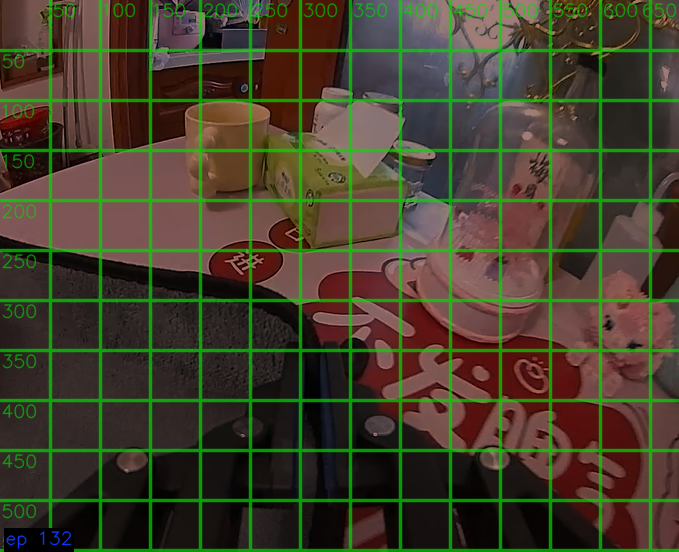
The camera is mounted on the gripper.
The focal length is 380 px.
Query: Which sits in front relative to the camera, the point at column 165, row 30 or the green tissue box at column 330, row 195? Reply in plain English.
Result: Of the point at column 165, row 30 and the green tissue box at column 330, row 195, the camera is closer to the green tissue box at column 330, row 195.
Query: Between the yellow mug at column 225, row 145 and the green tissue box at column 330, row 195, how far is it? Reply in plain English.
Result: The distance from the green tissue box at column 330, row 195 to the yellow mug at column 225, row 145 is 13 centimetres.
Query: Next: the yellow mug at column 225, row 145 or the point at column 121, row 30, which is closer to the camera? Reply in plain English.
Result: Comparing the yellow mug at column 225, row 145 and the point at column 121, row 30, the smaller distance from the camera belongs to the yellow mug at column 225, row 145.
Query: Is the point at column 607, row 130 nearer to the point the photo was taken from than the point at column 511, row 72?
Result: yep
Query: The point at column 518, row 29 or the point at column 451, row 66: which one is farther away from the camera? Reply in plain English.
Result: Out of the point at column 518, row 29 and the point at column 451, row 66, the one further from the camera is the point at column 451, row 66.
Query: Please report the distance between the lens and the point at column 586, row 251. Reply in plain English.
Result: Looking through the camera, the point at column 586, row 251 is about 36 centimetres away.
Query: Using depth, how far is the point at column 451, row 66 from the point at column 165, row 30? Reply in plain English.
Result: The segment joining the point at column 451, row 66 and the point at column 165, row 30 has a length of 112 centimetres.
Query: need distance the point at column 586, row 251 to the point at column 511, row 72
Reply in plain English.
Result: Going straight from the point at column 586, row 251 to the point at column 511, row 72 covers 24 centimetres.
